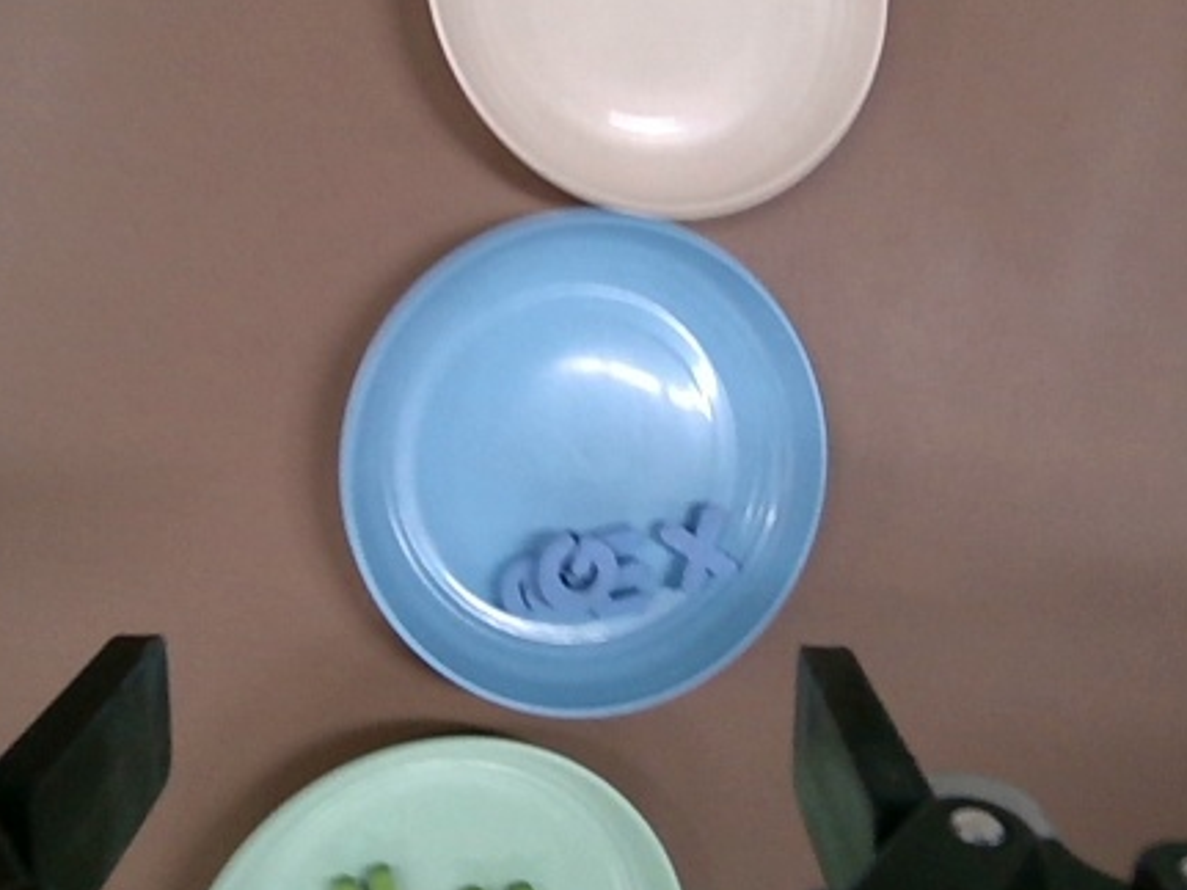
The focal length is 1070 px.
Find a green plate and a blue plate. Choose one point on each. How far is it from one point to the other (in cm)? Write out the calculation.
Green plate: at (466, 816), depth: about 42.3 cm
Blue plate: at (582, 439), depth: about 43.8 cm
Offset across the image: about 15.6 cm
Depth offset = 43.8 - 42.3 = 1.5 cm
Straight-line distance = sqrt(offset across the image^2 + depth offset^2) = sqrt(15.6^2 + 1.5^2) = 15.7 cm
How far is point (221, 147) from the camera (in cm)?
41.1
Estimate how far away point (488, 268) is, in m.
0.418
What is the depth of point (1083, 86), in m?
0.503
